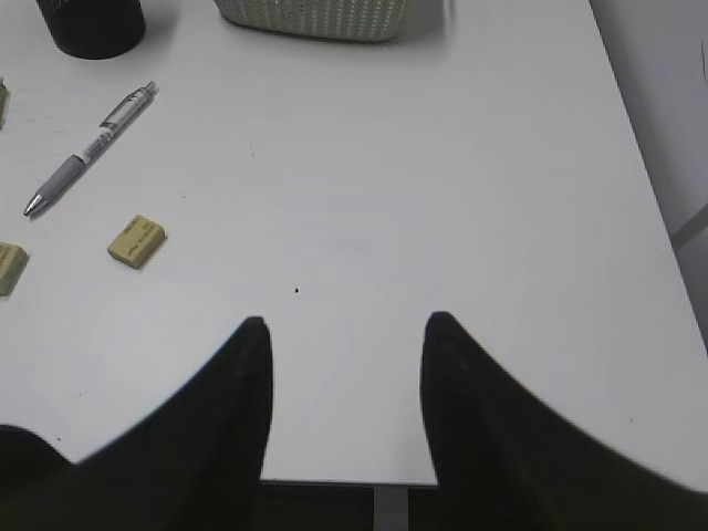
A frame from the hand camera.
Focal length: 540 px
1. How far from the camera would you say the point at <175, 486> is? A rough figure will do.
6 cm
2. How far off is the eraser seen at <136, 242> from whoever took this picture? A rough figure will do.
35 cm
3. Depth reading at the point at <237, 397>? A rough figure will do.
9 cm
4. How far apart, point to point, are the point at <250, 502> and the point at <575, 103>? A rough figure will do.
46 cm
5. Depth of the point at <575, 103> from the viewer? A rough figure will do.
47 cm
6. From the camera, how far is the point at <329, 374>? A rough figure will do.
33 cm
